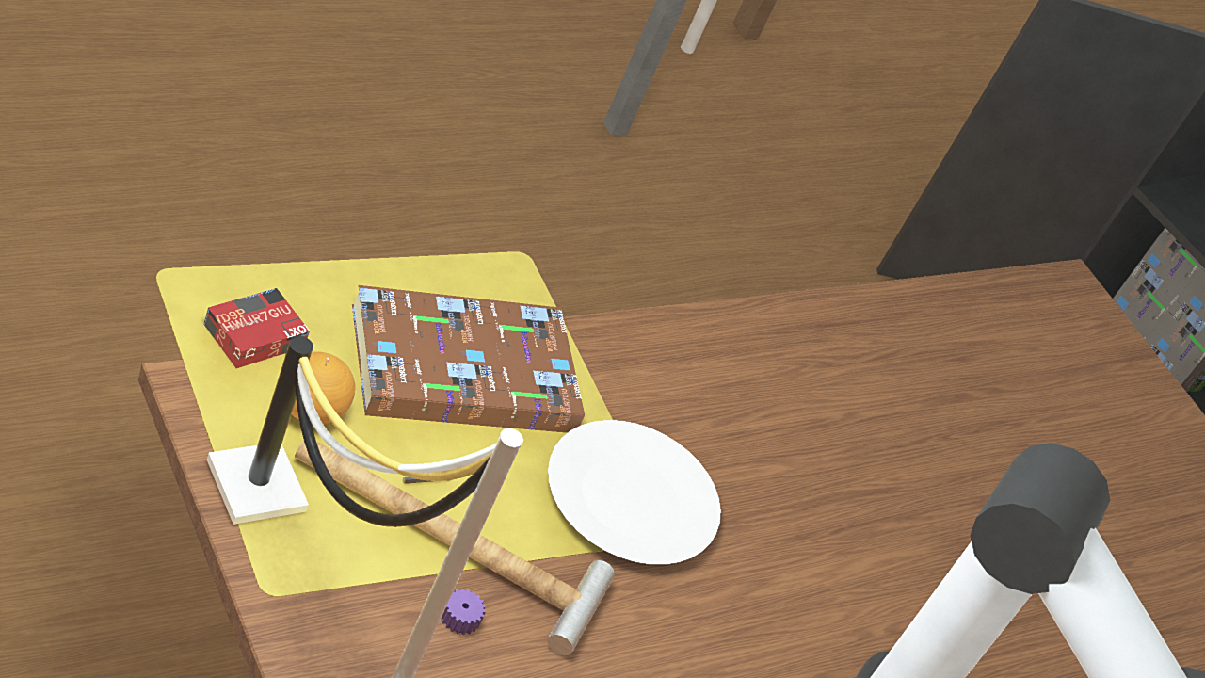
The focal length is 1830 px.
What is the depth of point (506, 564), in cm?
179.0
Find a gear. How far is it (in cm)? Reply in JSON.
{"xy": [463, 612], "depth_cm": 173.8}
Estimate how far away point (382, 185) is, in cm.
310.1
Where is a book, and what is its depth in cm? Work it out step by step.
Location: (465, 361)
Endpoints: (357, 350), (573, 368)
Span in pixels = sqrt((573 - 357)^2 + (368 - 350)^2) = 217 px
Real span ≈ 23.8 cm
Distance = focal length * real span / span in pixels = 1830 * 23.8 / 217 = 200.7 cm
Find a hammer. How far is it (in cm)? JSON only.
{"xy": [484, 551], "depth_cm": 179.2}
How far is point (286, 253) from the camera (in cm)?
290.9
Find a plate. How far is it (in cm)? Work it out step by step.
Location: (634, 492)
Endpoints: (553, 451), (715, 532)
Span in pixels = sqrt((715 - 553)^2 + (532 - 451)^2) = 181 px
Real span ≈ 19.0 cm
Distance = focal length * real span / span in pixels = 1830 * 19.0 / 181 = 192.1 cm
